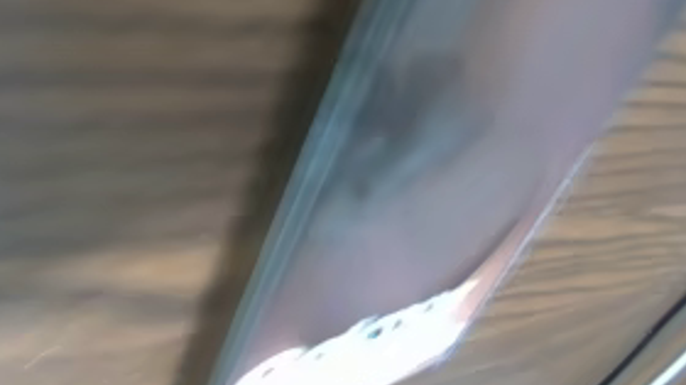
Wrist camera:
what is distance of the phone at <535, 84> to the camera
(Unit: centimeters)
13.1 cm or so.
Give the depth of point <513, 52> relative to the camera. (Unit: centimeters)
Its depth is about 11.8 cm.
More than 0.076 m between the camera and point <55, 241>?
Yes
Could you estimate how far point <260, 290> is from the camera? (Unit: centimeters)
Around 12.3 cm.
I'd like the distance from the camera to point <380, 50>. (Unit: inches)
Close to 3.9 in.
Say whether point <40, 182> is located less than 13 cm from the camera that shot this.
Yes
